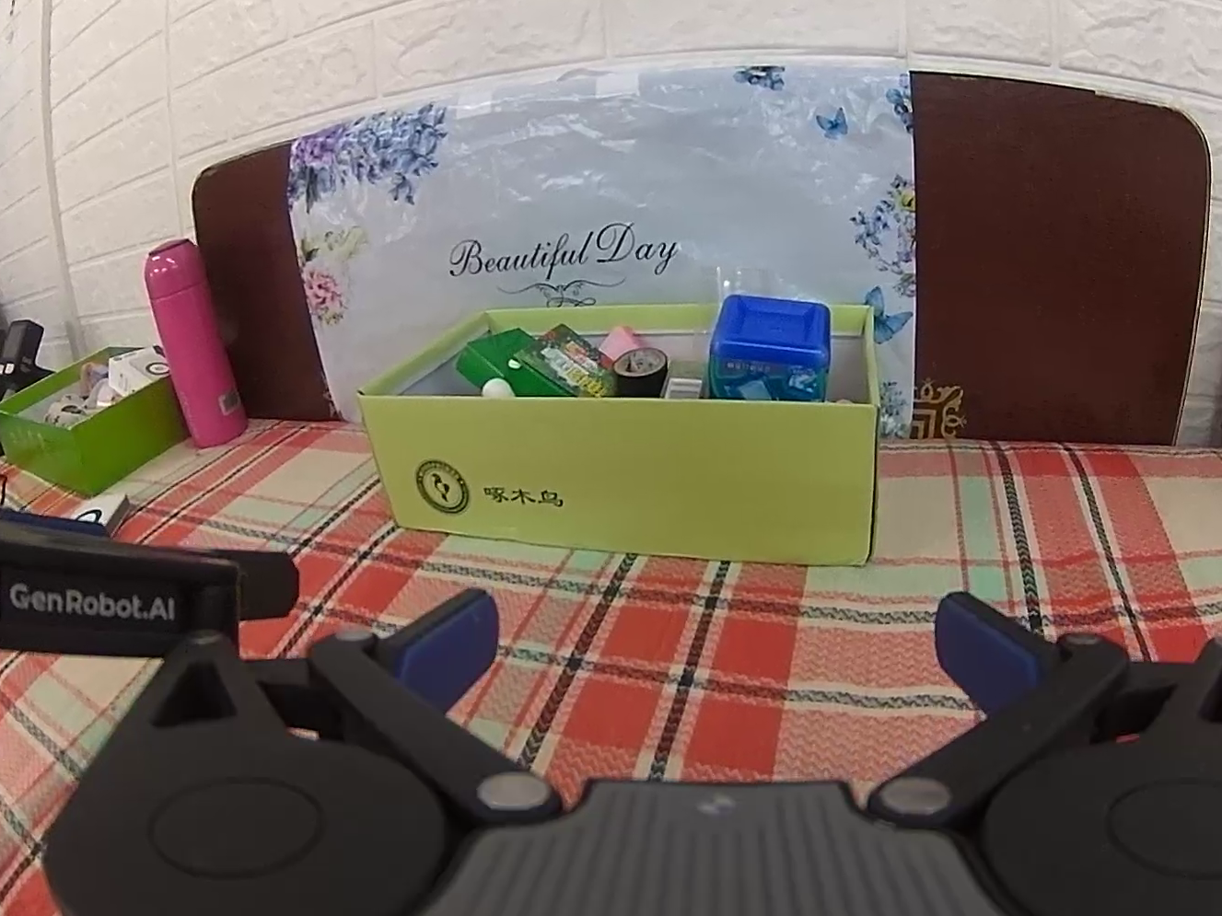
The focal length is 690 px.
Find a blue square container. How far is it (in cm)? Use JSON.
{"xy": [770, 345], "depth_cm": 30.5}
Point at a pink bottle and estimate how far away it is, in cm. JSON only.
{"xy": [177, 287], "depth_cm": 46.7}
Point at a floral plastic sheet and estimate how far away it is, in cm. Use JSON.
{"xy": [581, 187], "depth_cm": 43.6}
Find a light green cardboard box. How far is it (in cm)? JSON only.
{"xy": [775, 482], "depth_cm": 31.6}
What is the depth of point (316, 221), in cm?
47.6
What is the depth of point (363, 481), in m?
0.44
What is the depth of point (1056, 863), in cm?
4.3
